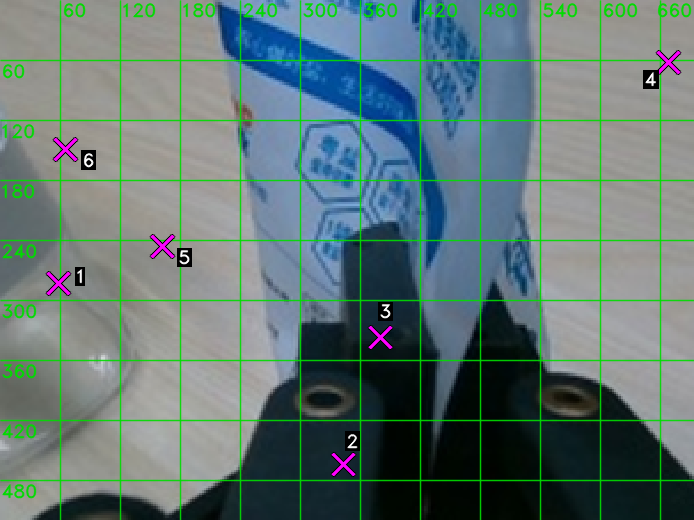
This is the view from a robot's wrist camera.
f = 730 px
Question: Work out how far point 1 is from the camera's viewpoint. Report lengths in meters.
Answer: 0.225

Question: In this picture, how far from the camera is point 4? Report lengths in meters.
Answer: 0.341

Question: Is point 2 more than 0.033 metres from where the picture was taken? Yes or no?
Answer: yes

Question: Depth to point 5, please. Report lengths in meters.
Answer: 0.304

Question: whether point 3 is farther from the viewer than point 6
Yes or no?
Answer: no

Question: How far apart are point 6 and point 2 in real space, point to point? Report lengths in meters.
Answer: 0.337

